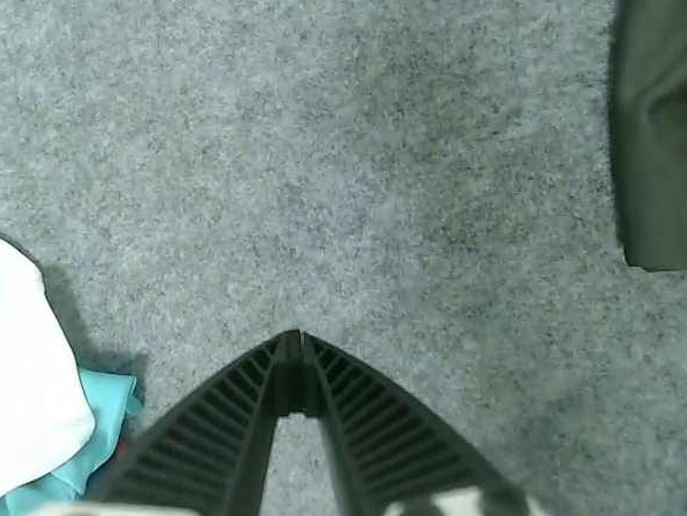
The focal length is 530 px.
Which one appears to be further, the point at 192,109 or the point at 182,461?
the point at 192,109

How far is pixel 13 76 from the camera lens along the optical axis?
0.961ft

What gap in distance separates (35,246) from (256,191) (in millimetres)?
127

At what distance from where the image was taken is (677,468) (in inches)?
10.36

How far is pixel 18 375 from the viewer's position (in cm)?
26.6

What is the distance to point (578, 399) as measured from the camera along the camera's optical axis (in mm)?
267

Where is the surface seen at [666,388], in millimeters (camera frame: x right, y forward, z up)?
(158, 264, -64)

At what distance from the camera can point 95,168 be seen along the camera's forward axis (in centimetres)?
28.9

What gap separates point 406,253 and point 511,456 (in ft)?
0.376

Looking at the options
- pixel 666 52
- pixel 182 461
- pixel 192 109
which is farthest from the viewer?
pixel 192 109

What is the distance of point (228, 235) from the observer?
282 mm

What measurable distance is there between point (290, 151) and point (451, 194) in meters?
0.087

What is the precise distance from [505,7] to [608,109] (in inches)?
2.85

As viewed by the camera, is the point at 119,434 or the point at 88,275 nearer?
the point at 119,434

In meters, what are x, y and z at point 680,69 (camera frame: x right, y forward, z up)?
(0.152, 0.242, 0.085)

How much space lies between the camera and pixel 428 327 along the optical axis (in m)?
0.274

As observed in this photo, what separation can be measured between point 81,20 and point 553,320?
297mm

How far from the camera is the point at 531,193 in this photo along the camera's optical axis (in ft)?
0.881

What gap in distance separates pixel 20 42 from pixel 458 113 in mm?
244

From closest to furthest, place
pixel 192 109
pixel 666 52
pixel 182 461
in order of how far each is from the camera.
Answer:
pixel 182 461, pixel 666 52, pixel 192 109

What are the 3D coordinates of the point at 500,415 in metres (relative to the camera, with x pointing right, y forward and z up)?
(0.079, 0.270, -0.079)

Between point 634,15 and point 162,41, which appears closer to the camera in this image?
point 634,15

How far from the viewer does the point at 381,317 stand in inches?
10.85
